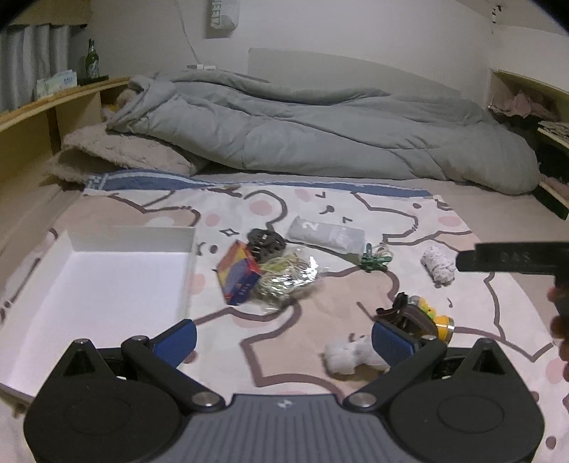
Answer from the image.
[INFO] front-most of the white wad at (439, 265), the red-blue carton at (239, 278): red-blue carton
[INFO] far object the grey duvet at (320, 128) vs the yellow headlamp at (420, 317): grey duvet
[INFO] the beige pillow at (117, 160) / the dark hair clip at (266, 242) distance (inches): 19.5
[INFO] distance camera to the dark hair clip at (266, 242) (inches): 16.3
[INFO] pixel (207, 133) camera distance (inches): 25.6
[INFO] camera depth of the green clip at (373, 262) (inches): 16.9
